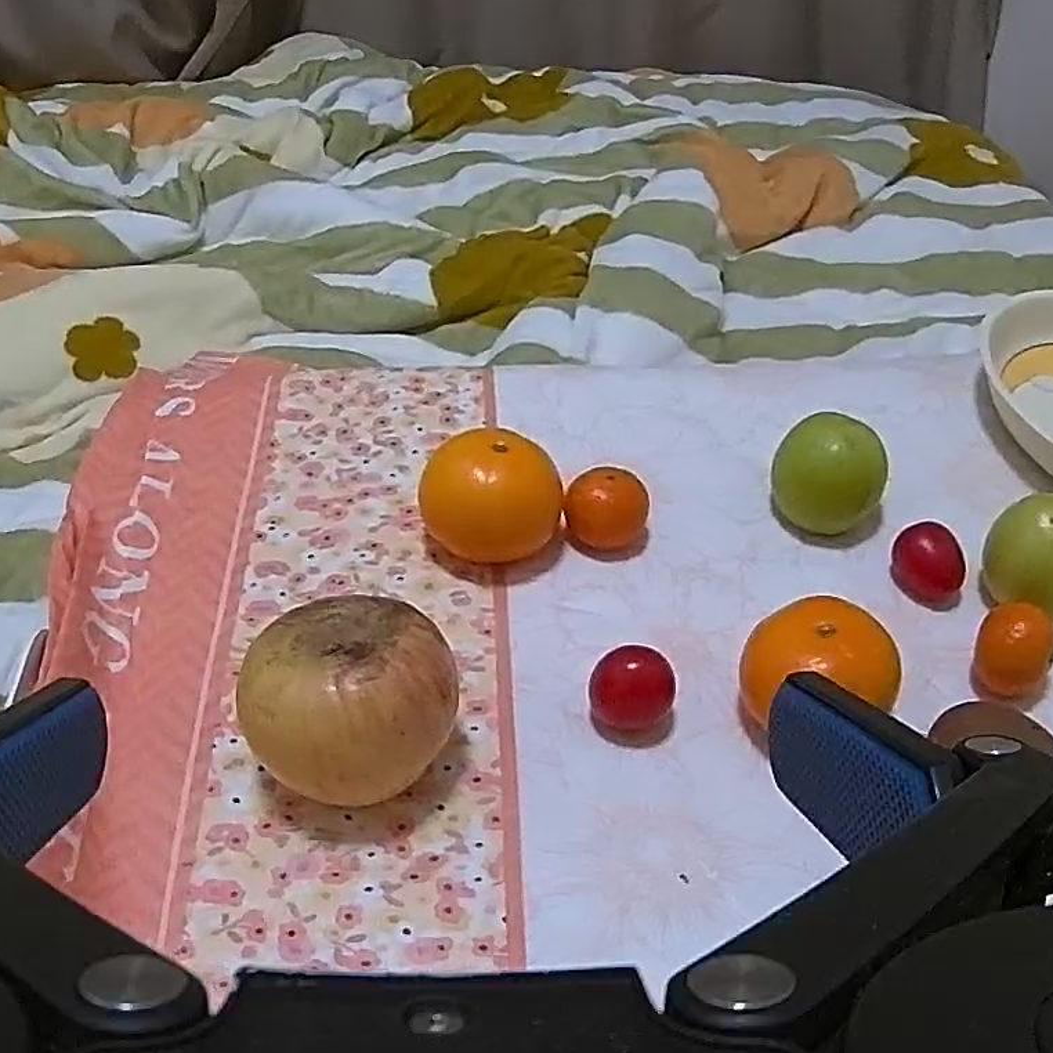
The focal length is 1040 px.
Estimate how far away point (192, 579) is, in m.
0.427
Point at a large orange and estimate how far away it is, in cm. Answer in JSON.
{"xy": [833, 639], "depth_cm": 33.7}
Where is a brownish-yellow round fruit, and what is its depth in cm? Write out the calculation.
Position in the image: (350, 688)
Edges: (236, 700), (458, 700)
Size in pixels = 458 − 236 = 222 px
Real size ≈ 7.1 cm
Distance from the camera = focal length × real size / size in pixels = 1040 × 7.1 / 222 = 33.3 cm
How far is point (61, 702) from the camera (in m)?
0.129
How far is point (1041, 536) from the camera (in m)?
0.370
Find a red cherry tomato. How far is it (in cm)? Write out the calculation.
Position in the image: (633, 683)
Edges: (632, 644), (632, 733)
Size in pixels = 733 − 644 = 89 px
Real size ≈ 3.2 cm
Distance from the camera = focal length × real size / size in pixels = 1040 × 3.2 / 89 = 37.4 cm
